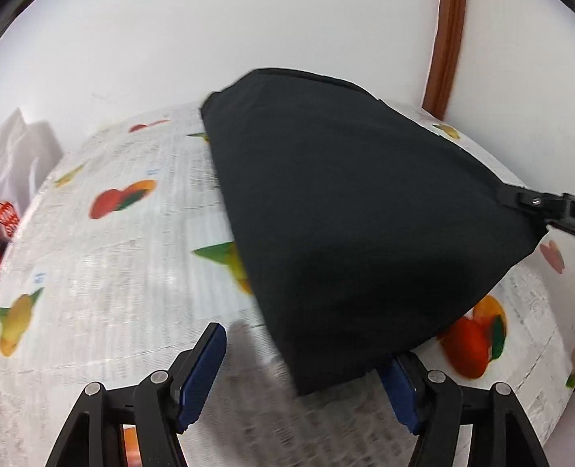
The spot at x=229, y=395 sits 10.1 centimeters from the camera.
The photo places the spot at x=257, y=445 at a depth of 8.3 centimeters.
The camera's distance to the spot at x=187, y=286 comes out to 14.5 centimeters.
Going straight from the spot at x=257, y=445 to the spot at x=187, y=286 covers 10.1 centimeters.
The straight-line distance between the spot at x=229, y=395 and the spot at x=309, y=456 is 5.0 centimeters.
